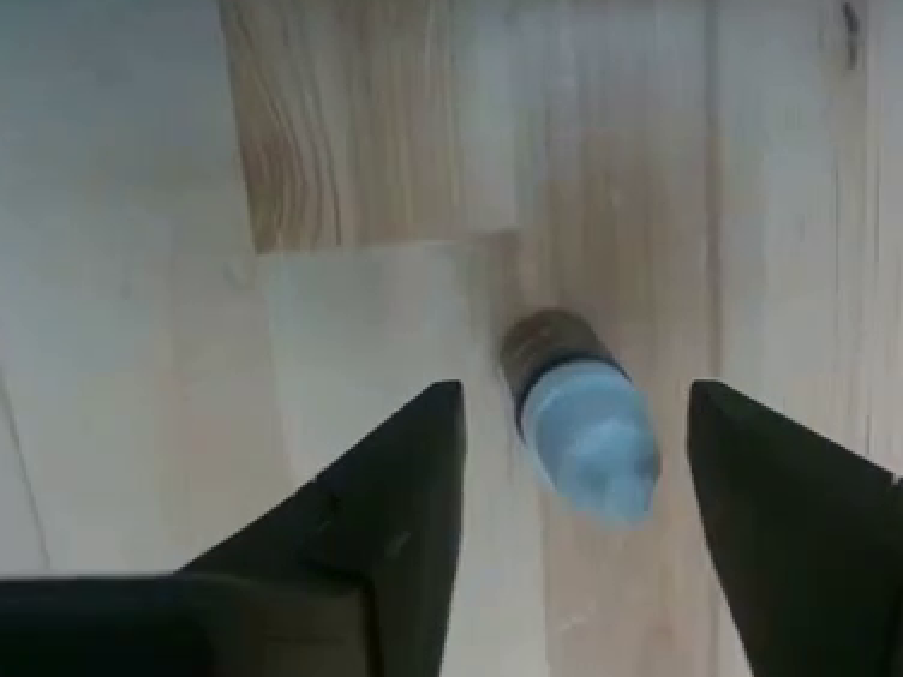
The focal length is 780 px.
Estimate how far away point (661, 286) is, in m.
0.138
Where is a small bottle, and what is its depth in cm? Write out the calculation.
Pixel: (582, 411)
Edges: (530, 449), (636, 389)
Apparent span = √((636 - 530)² + (449 - 389)²) = 122 px
Real span ≈ 1.8 cm
Distance = focal length × real span / apparent span = 780 × 1.8 / 122 = 11.5 cm
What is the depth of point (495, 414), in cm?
14.1
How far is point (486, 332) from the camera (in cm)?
13.6
